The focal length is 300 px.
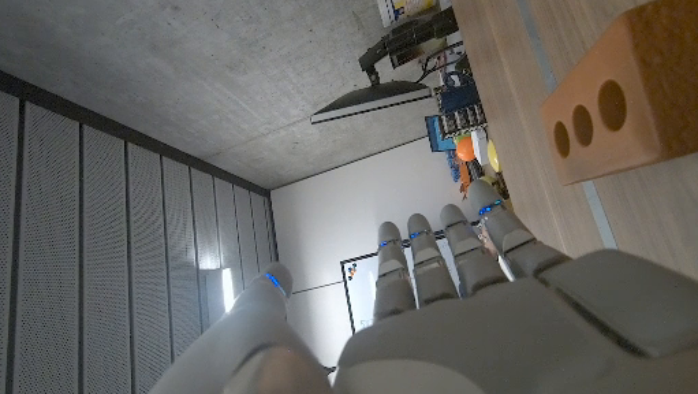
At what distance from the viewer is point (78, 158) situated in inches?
54.49

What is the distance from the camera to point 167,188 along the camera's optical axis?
1.770m

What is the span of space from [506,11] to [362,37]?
1.172m

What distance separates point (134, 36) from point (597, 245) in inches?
58.76

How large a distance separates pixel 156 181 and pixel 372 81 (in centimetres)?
131.0

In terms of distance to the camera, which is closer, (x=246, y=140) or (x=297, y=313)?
(x=246, y=140)

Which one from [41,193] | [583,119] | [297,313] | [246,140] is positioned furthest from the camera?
[297,313]

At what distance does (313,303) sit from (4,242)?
172.6 cm

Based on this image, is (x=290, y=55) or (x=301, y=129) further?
(x=301, y=129)

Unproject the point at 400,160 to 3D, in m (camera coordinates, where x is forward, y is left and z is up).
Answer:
(2.462, -0.422, 0.260)

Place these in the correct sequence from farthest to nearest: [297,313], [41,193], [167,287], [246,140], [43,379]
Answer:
[297,313]
[246,140]
[167,287]
[41,193]
[43,379]

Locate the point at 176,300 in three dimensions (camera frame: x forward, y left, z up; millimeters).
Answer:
(1621, 924, -515)

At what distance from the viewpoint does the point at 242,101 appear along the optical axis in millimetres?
1638

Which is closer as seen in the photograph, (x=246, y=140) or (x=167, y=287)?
(x=167, y=287)

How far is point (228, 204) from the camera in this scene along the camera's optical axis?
2209mm

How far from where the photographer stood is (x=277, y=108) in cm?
174.7

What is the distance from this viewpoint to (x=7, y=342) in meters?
1.006

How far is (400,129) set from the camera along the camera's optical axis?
226.6 cm

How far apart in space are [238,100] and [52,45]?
0.675m

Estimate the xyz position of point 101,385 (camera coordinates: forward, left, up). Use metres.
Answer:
(1.205, 1.001, -0.703)

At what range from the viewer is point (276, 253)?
2603 millimetres

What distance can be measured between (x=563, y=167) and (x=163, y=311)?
1810 mm

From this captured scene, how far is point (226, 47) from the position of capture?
1316 millimetres
